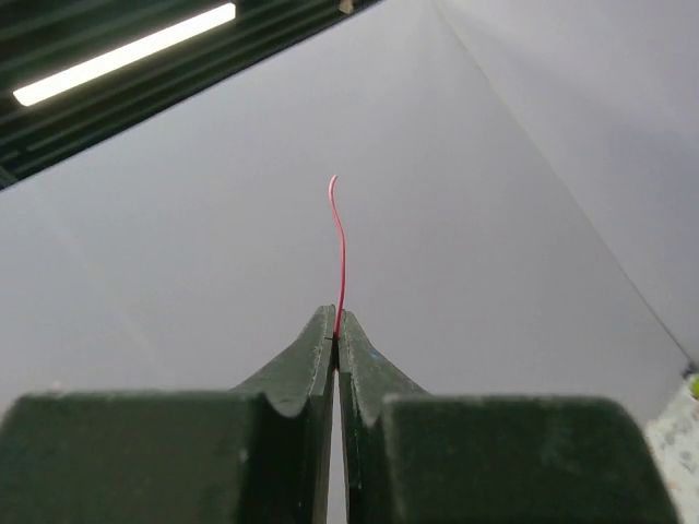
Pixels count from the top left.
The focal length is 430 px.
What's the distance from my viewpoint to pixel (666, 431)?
Depth: 30.2 in.
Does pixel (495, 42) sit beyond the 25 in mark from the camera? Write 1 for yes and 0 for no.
1
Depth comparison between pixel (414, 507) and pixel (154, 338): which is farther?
The more distant is pixel (154, 338).
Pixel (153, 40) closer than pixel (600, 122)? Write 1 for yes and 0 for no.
0
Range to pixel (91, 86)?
Its depth is about 83.4 in.
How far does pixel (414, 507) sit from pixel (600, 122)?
I'd say 35.6 in.
